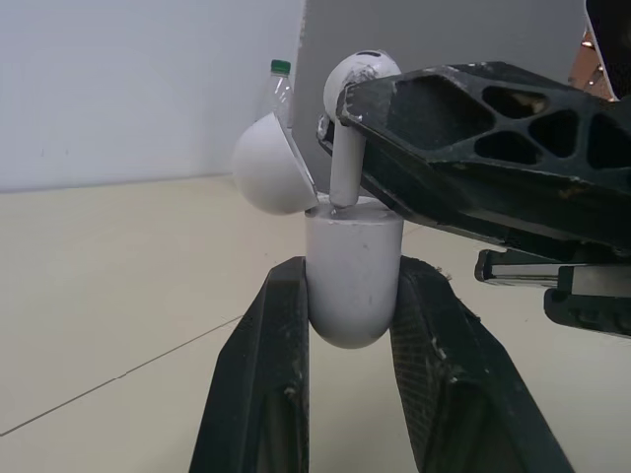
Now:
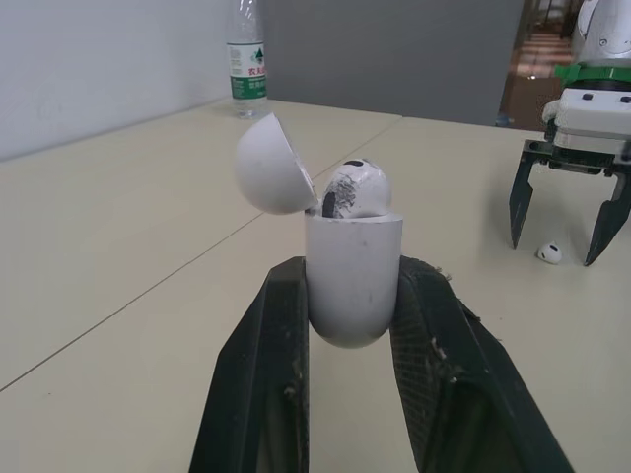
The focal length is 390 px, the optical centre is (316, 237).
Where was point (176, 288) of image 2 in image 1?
[110, 400]
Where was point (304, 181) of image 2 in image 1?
moved
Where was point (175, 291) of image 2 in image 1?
[107, 405]
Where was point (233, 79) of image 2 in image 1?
hidden
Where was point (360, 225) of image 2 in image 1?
moved
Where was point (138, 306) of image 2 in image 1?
[46, 422]
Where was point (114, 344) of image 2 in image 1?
out of view
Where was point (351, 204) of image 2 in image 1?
moved
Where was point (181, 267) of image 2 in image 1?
[128, 368]
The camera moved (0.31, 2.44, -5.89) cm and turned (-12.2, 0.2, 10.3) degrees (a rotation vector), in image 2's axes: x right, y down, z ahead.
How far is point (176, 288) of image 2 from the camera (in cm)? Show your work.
Same point in image 1: (110, 400)
Lens distortion: small
With the camera's turn undone = (110, 400) rotated by (12.2, -0.2, -10.3) degrees = (146, 341)
Shift in y = 341 - 288 = 53 px
Pixels from centre = 341 - 237 = 104 px
Depth = (focal length * move down - pixels from centre * move ahead) / shift = (390 * 2.44 - 104 * (-5.89)) / 53 = (951.6 - (-612.56)) / 53 = 1564.16 / 53 = 29.5 cm
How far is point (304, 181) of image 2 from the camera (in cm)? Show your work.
Same point in image 1: it moved, so can't triangulate
Depth ≈ 7.5 cm
